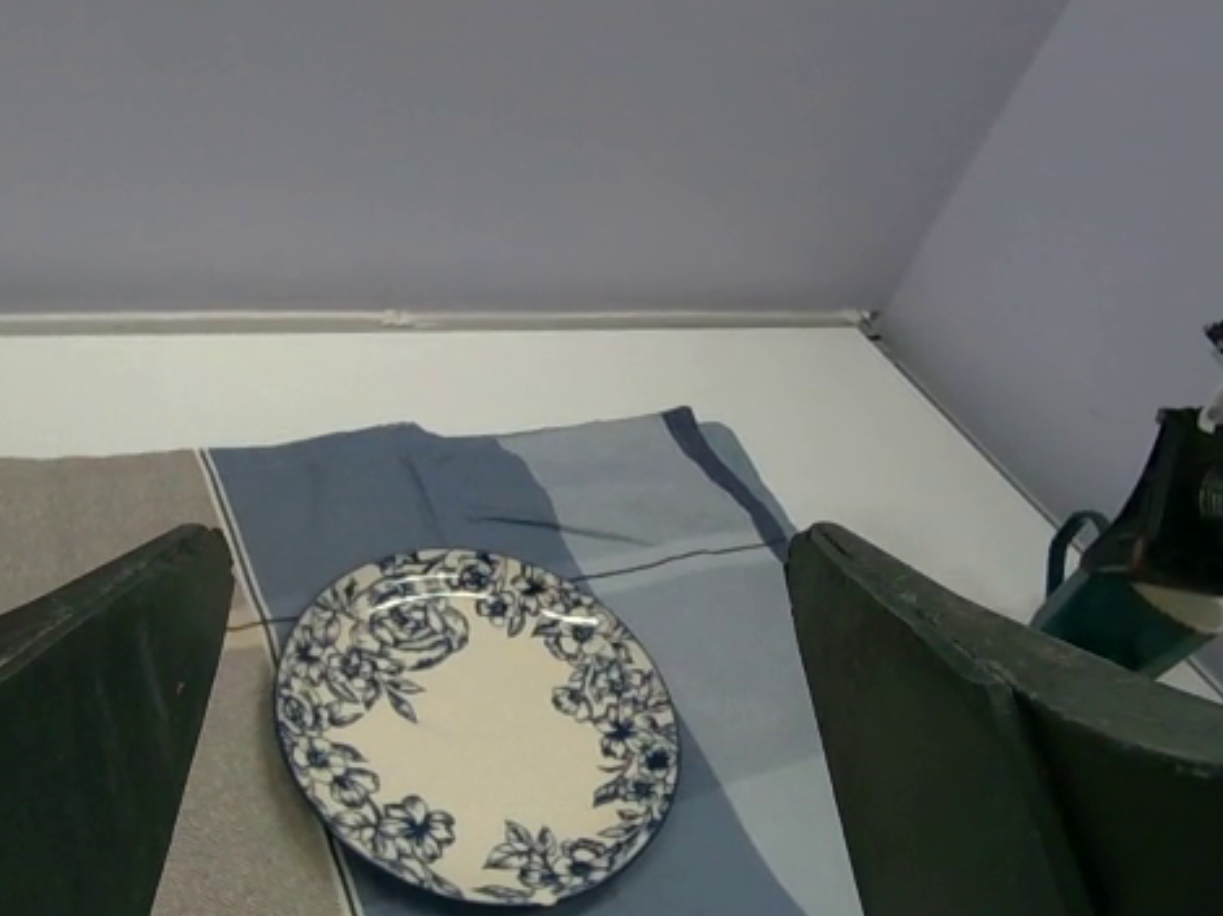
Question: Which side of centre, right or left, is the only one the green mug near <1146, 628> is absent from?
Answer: Left.

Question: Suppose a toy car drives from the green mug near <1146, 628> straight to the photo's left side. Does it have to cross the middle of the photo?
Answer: Yes.

